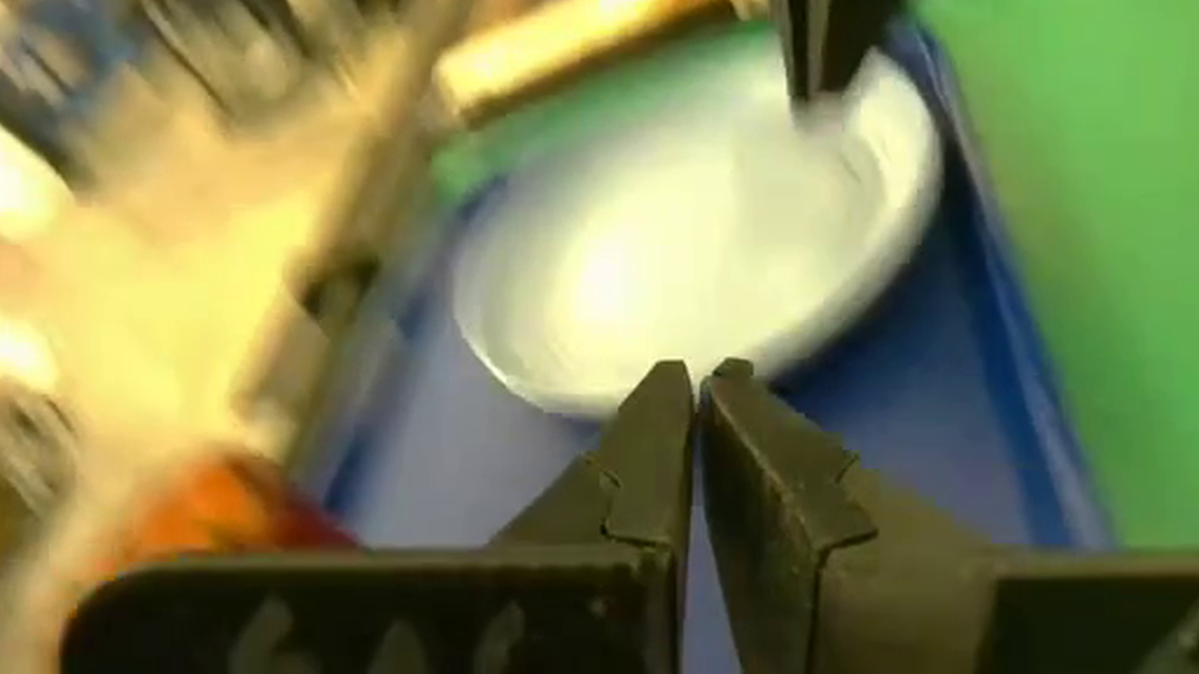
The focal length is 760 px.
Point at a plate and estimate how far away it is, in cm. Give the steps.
Position in the image: (707, 232)
Edge pixels: (459, 326), (937, 145)
Span in the image = √((937 - 459)² + (326 - 145)²) = 511 px
Physical span ≈ 25.1 cm
Distance = focal length · physical span / span in the image = 760 · 25.1 / 511 = 37.3 cm
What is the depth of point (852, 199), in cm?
34.1
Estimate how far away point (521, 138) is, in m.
0.556
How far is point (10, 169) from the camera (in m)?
3.968
